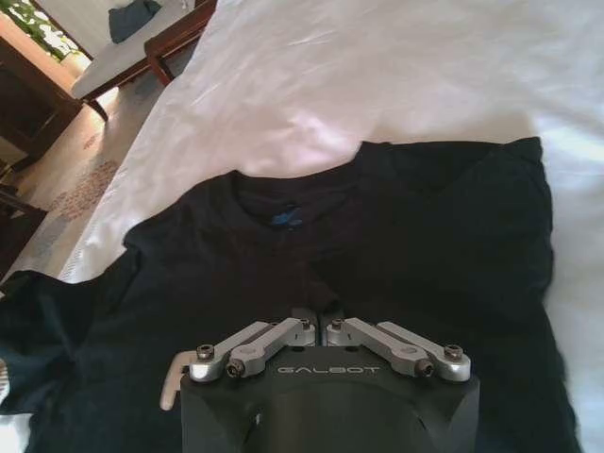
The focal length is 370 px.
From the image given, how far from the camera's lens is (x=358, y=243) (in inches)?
12.29

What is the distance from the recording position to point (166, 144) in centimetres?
63.7

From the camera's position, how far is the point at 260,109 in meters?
0.514

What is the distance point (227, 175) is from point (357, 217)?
0.176 m

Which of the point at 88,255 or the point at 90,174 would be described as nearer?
the point at 88,255

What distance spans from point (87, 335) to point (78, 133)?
4003mm

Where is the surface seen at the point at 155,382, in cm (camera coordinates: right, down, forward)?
(-12.7, 13.7, 32.7)

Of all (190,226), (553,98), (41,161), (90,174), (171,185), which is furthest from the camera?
(41,161)

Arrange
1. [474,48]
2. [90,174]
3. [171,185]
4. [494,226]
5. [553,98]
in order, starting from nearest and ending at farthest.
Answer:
[494,226], [553,98], [474,48], [171,185], [90,174]

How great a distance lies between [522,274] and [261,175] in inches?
11.14

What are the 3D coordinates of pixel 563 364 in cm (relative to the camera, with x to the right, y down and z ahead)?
(14.4, 7.3, 19.8)

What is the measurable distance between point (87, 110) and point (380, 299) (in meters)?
4.674

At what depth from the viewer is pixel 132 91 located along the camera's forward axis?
139.22 inches

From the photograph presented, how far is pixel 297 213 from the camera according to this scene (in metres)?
0.367

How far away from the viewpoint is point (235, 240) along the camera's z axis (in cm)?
38.2

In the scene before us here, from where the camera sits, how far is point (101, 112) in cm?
341.8

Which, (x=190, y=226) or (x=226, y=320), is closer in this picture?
(x=226, y=320)

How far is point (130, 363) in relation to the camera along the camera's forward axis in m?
0.355

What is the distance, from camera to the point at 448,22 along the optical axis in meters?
0.406

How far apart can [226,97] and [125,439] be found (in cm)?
49.6

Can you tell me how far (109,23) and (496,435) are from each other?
12.657 ft

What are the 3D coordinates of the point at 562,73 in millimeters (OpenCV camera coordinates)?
(214, -127, 297)

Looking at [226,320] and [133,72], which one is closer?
[226,320]
